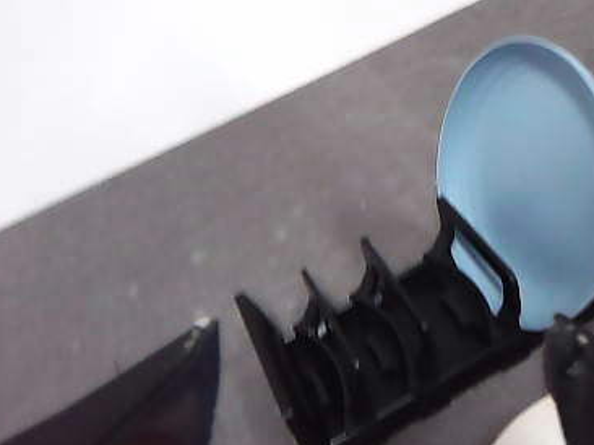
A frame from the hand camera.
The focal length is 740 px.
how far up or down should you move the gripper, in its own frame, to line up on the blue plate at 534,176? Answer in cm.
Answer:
10.5 centimetres down
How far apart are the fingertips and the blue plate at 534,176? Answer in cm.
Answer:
Approx. 42.9 centimetres
